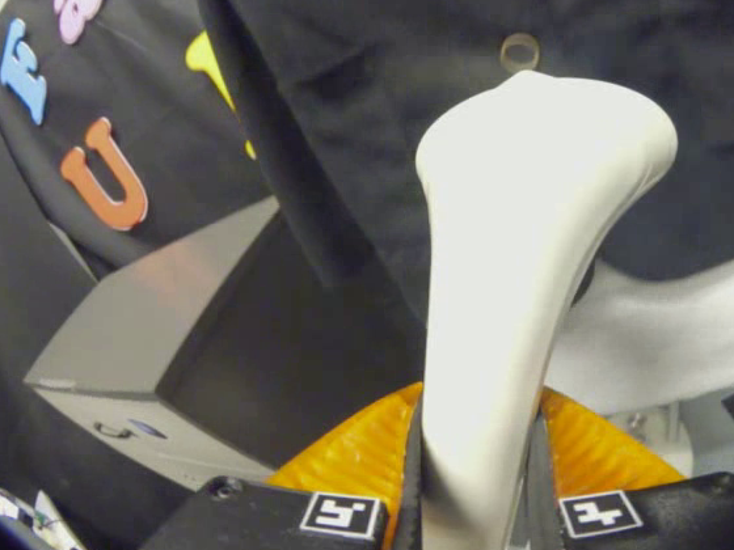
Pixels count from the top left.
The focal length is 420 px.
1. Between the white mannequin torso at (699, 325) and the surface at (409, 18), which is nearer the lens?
the surface at (409, 18)
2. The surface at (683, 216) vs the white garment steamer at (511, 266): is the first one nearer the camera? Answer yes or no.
no
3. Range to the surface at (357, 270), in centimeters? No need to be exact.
43 centimeters
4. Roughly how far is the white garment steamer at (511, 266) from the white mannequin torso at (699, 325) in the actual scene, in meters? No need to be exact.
0.24 meters
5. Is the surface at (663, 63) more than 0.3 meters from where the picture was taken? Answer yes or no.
no
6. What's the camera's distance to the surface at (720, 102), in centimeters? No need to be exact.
16 centimeters
